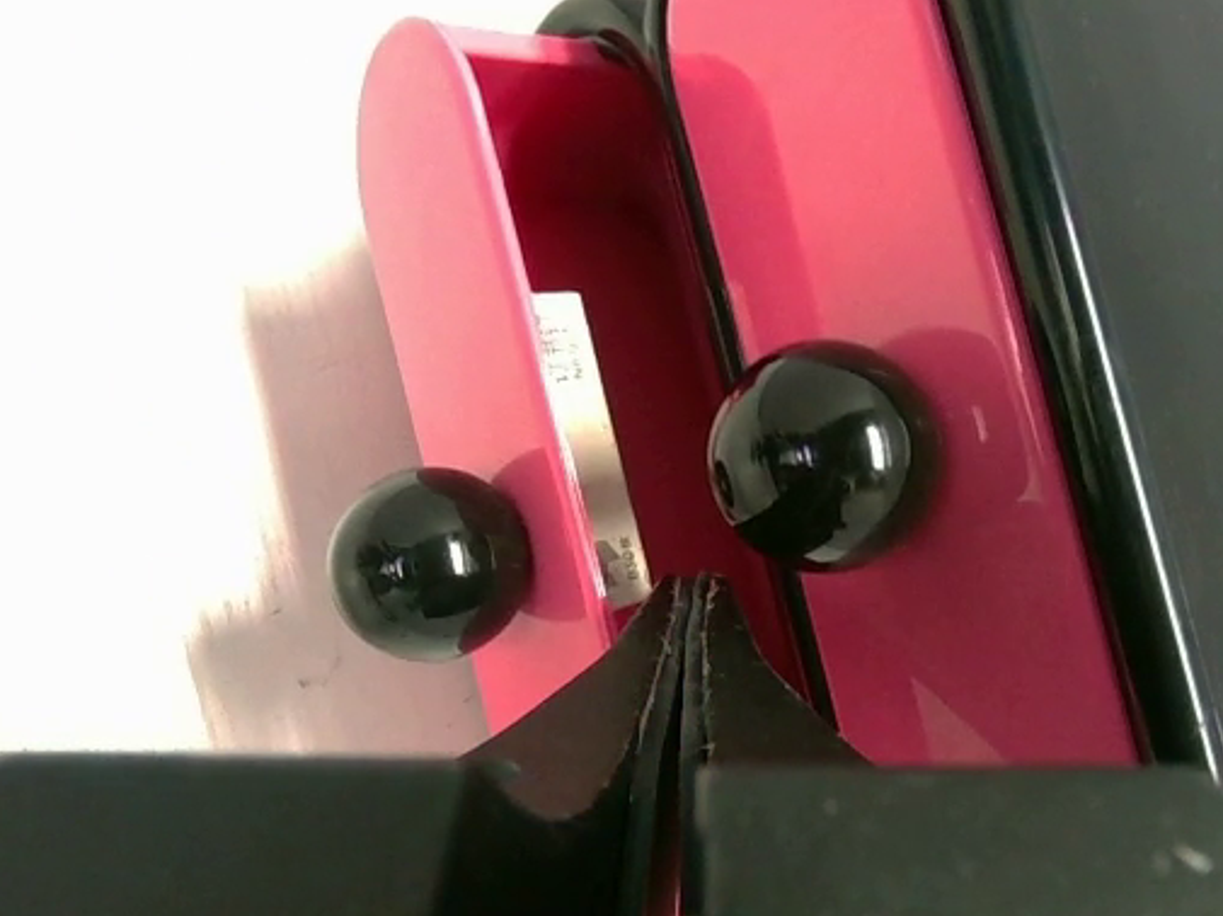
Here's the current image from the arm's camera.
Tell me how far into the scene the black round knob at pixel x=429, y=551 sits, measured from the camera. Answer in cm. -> 14.2
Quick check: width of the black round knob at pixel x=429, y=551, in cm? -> 3.0
